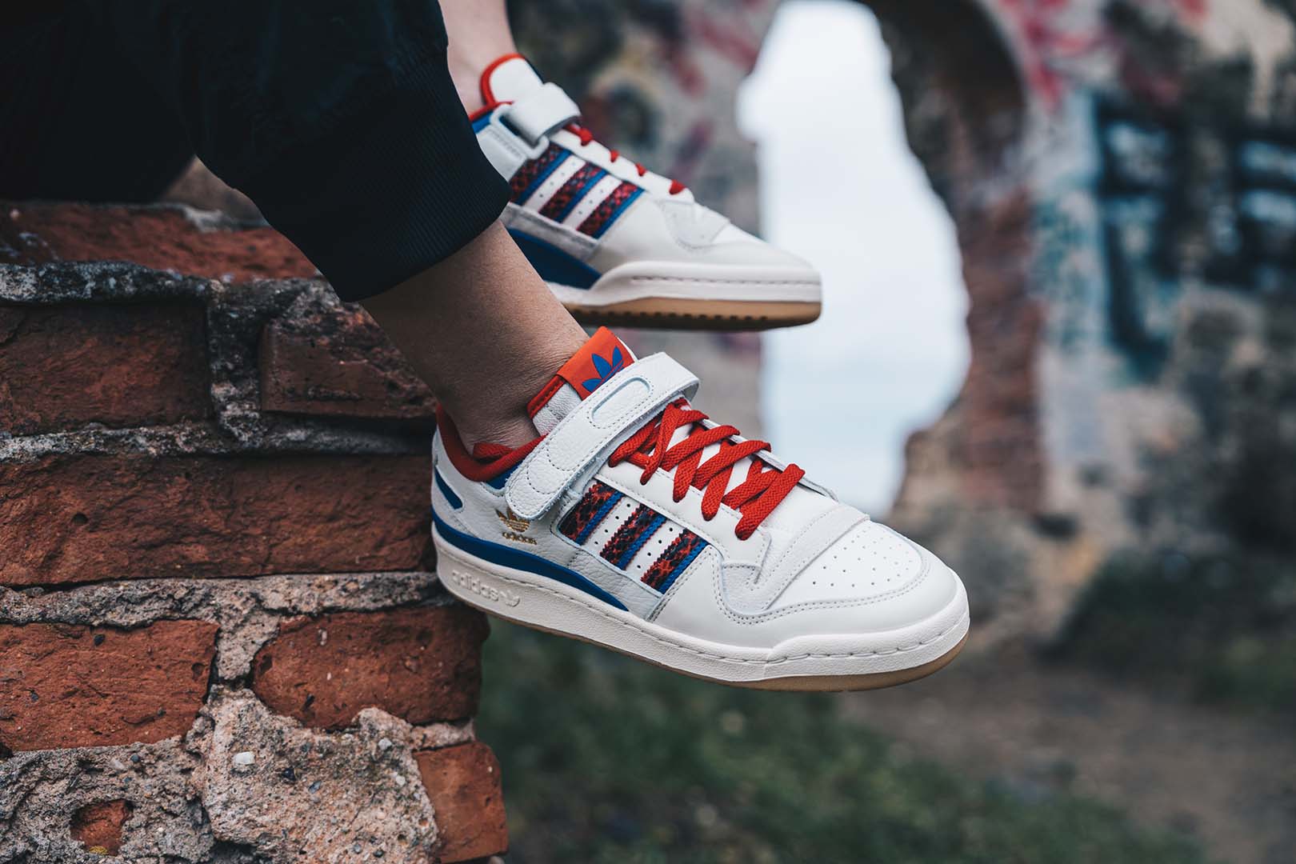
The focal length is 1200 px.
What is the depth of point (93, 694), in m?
0.607
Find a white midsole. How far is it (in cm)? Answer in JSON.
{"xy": [682, 646], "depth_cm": 64.0}
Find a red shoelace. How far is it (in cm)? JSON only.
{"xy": [712, 469], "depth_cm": 65.6}
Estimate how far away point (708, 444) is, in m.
0.667
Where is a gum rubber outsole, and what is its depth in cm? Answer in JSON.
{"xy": [526, 590], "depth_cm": 65.8}
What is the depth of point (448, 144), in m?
0.545
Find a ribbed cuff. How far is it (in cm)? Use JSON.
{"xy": [386, 188], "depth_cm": 53.6}
